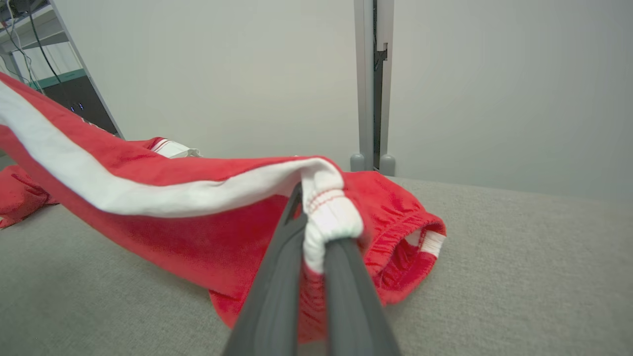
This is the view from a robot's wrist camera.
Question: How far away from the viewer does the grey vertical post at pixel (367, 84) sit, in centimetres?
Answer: Around 55.2 centimetres

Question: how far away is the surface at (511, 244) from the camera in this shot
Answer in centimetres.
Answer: Around 21.6 centimetres

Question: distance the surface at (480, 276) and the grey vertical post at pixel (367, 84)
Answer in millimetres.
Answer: Around 463 millimetres

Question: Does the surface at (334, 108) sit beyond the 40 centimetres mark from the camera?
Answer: Yes

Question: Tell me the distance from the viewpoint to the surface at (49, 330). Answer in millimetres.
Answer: Around 191 millimetres

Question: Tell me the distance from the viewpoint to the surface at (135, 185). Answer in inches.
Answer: Around 5.2 inches

